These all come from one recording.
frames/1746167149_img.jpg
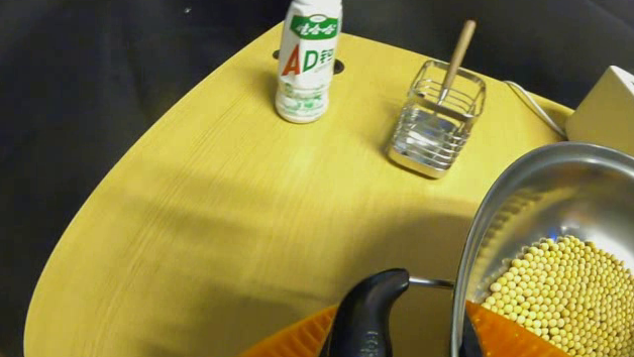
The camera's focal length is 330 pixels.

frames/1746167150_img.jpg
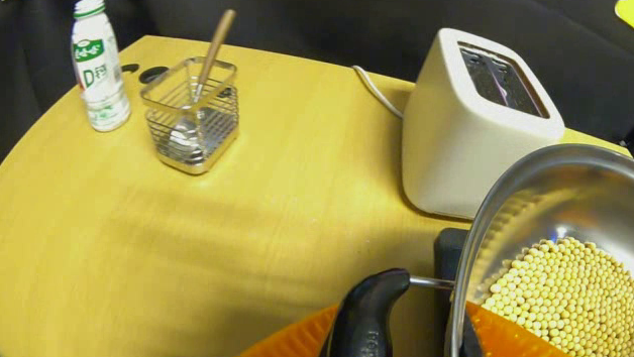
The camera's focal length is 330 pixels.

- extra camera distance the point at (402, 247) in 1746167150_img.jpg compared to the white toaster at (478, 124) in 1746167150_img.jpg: 7.4 cm
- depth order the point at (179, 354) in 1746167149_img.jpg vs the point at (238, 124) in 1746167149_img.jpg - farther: The point at (238, 124) in 1746167149_img.jpg
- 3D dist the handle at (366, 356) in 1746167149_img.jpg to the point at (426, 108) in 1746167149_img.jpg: 25.7 cm
